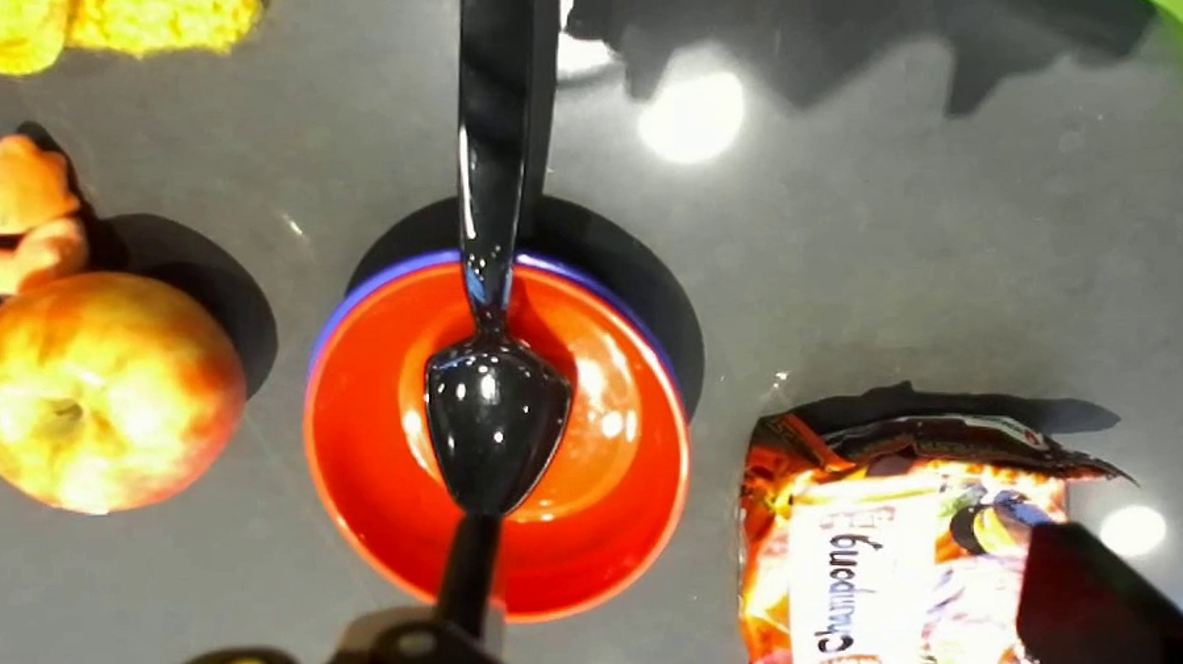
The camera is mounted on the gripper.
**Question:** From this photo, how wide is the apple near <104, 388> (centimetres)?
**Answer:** Somewhere near 8.8 cm.

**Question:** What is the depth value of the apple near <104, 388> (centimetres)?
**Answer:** The camera is 31.4 cm from the apple near <104, 388>.

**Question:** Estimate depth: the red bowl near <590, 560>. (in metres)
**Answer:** That's 0.369 m.

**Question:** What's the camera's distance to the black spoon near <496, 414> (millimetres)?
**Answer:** The camera is 351 mm from the black spoon near <496, 414>.

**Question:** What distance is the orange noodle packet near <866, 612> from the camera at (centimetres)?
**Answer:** 39.8 cm.

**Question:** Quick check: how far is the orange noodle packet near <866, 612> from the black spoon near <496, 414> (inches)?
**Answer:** Somewhere around 6.9 in.

